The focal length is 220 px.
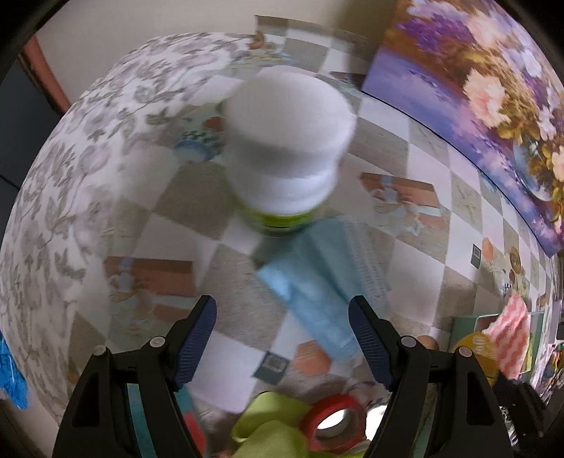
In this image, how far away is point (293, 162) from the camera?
0.07 m

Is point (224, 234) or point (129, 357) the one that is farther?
point (224, 234)

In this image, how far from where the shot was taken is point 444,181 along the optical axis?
0.19 m

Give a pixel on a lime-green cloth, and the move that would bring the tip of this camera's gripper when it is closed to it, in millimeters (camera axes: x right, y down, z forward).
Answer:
(271, 423), offset (-7, 99, -12)

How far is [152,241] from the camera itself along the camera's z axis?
0.506 feet

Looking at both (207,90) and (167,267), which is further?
(207,90)

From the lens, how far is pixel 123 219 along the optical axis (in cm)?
15.6

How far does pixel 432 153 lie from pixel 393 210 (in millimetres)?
115

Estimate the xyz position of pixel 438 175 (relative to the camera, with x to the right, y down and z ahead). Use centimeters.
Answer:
(18.1, -7.7, 19.1)

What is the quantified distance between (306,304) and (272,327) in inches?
1.26

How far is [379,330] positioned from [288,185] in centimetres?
7.4

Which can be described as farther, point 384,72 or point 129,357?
point 384,72

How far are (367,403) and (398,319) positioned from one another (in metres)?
0.08

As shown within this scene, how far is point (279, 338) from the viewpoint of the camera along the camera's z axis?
0.477ft

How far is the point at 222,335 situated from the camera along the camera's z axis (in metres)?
0.14

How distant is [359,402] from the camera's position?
0.442ft

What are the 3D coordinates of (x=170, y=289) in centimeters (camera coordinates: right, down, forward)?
(-8.5, 3.6, 14.7)

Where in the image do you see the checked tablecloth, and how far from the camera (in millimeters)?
[416,165], 191 millimeters

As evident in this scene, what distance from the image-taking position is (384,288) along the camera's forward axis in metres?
0.16

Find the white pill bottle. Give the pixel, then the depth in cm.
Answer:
[287, 155], 6.6 cm
